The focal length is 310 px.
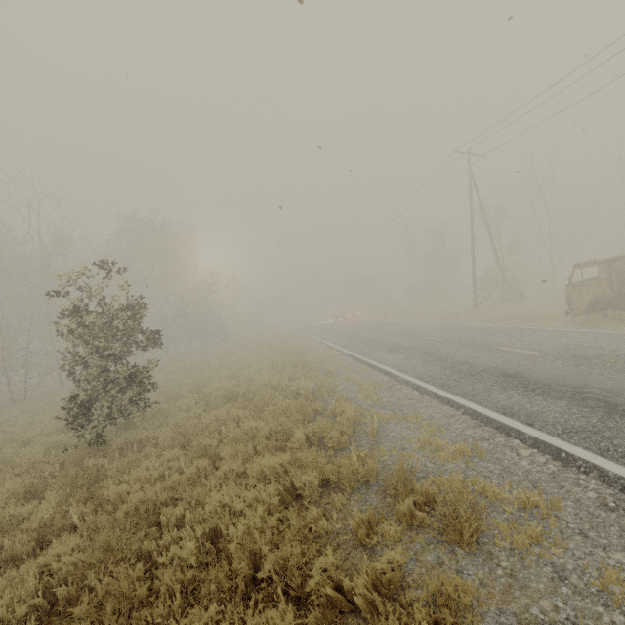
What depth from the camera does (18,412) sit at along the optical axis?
15086 mm

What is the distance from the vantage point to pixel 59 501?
595cm

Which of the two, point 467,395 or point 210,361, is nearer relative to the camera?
point 467,395

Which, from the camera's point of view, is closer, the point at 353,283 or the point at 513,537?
the point at 513,537

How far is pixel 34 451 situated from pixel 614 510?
37.8ft

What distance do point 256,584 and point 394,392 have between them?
6.22 metres

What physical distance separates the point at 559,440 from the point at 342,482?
3395 millimetres

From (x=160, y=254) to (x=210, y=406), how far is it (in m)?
23.5

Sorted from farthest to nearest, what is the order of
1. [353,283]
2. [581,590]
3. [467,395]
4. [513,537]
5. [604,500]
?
[353,283], [467,395], [604,500], [513,537], [581,590]

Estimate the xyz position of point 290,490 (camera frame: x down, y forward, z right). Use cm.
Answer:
(293, 514, -36)

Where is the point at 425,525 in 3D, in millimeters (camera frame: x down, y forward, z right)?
(2606, 3816, 1377)

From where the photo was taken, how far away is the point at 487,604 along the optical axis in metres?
2.80

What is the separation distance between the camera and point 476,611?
2760 millimetres

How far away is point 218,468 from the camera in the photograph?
6168mm

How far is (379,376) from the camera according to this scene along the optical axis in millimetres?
10859

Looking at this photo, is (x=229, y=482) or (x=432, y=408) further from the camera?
(x=432, y=408)

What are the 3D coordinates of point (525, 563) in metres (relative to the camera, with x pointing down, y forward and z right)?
(2.50, 3.11, 2.12)

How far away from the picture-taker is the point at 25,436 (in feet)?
36.7

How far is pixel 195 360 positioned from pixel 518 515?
23.1 m

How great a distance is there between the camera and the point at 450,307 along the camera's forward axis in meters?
29.1

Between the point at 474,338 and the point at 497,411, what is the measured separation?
7538mm

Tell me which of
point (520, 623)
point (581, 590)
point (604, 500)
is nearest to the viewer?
point (520, 623)
